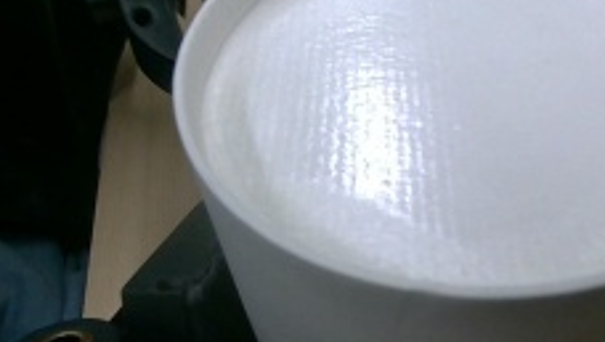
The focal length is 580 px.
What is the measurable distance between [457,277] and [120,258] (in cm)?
25.5

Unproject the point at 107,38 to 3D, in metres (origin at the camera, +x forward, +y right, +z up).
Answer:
(0.380, -0.117, 0.081)

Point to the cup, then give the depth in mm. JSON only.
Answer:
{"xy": [476, 181], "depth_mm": 56}

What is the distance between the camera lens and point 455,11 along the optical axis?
0.070 m

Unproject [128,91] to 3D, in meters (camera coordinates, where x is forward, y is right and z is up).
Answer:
(0.391, -0.108, 0.050)

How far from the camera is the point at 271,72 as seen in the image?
69mm

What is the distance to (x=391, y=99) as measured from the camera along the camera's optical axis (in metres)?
0.064

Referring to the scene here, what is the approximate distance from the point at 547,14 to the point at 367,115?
26 millimetres

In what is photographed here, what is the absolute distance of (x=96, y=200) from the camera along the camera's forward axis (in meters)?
0.356

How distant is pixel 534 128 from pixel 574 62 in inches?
0.43

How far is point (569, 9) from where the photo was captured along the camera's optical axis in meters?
0.067

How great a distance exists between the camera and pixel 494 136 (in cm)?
5.9

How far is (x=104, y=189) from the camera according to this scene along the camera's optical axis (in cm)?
32.7

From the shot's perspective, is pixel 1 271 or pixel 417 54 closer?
pixel 417 54

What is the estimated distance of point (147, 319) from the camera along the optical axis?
7.2cm

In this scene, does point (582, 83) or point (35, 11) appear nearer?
point (582, 83)

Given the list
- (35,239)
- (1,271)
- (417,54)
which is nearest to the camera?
(417,54)

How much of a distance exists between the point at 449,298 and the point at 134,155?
311mm
